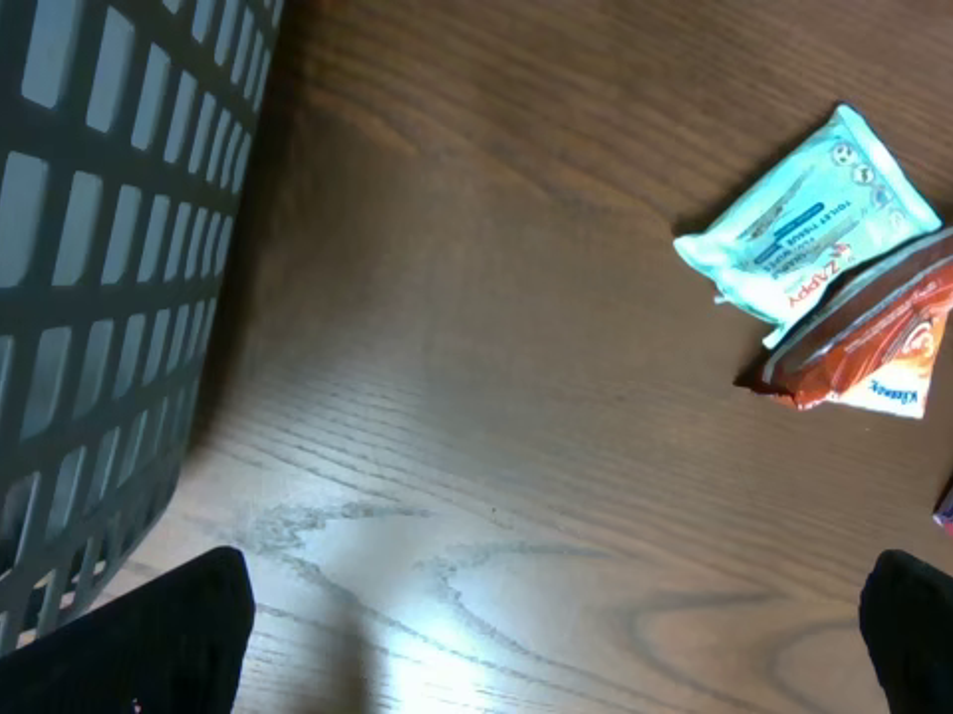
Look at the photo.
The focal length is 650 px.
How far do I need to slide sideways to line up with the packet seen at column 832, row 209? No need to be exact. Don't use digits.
six inches right

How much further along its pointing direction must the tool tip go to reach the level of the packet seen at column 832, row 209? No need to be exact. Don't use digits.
eleven inches

